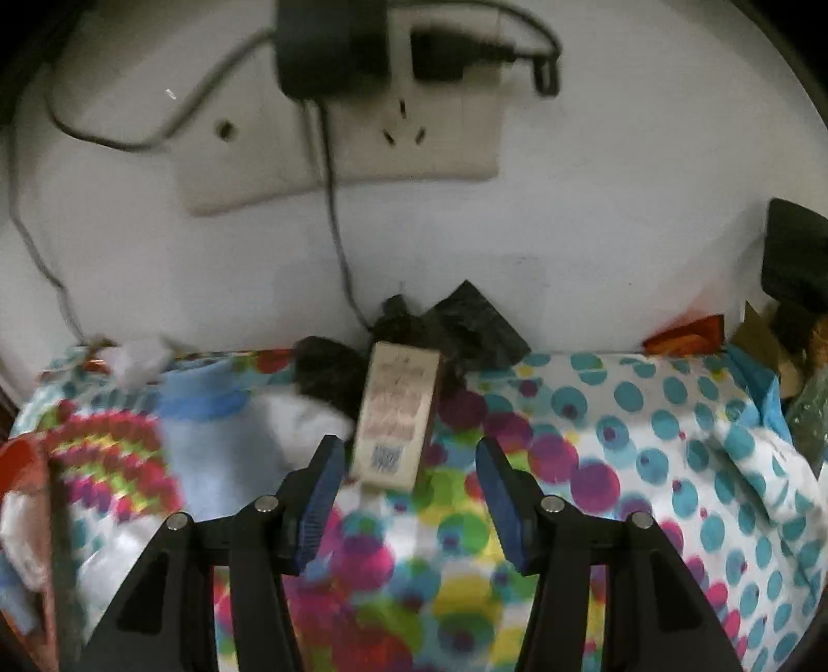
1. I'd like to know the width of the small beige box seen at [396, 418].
I'd estimate 3 cm.
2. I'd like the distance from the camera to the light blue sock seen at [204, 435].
10 cm from the camera.
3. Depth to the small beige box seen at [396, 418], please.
Roughly 13 cm.
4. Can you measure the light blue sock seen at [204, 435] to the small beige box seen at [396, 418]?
I'd say 8 cm.
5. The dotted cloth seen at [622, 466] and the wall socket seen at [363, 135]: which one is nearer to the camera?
the wall socket
